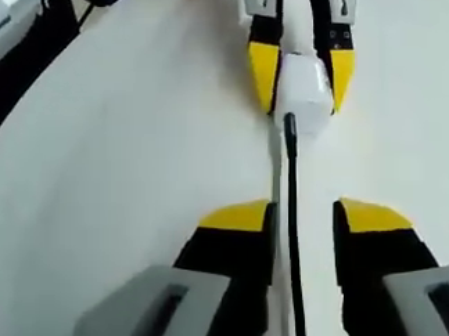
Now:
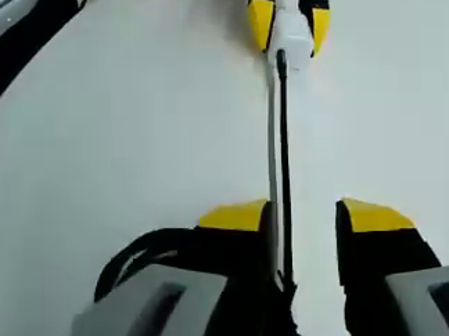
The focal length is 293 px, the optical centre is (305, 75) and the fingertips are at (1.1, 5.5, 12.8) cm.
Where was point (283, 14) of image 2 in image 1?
[292, 60]
